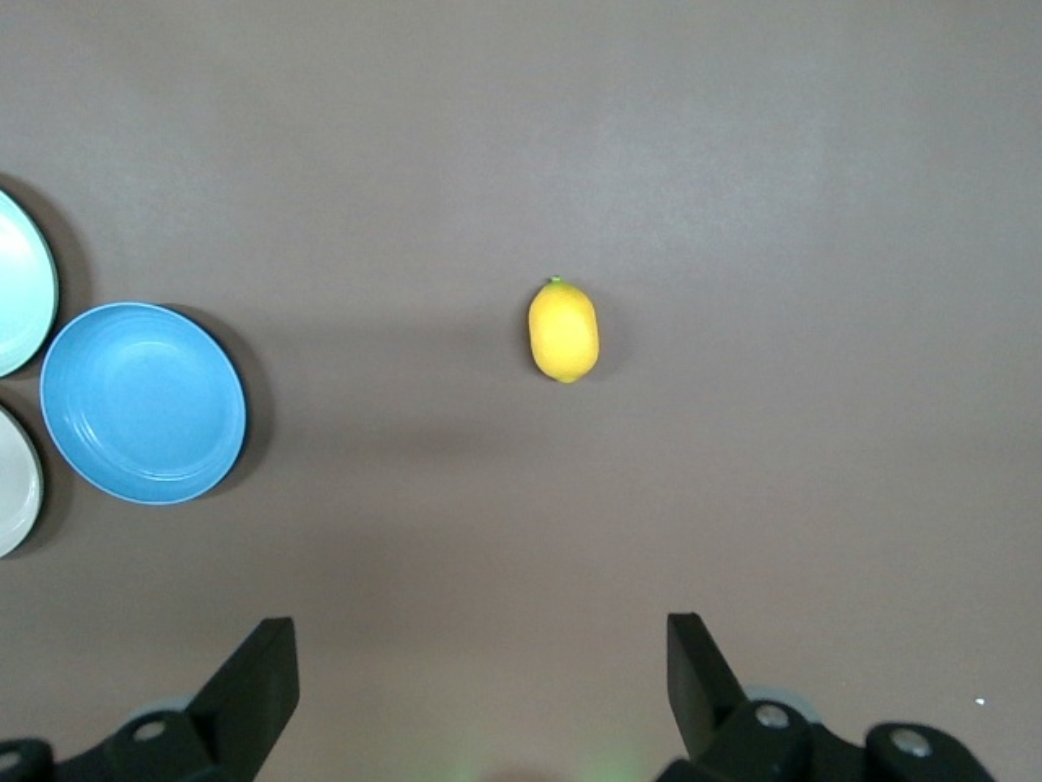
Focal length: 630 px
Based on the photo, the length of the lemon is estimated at 0.087 m.
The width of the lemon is 0.057 m.
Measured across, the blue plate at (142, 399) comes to 0.194 m.
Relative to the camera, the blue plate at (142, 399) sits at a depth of 0.607 m.
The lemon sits 0.526 m from the camera.
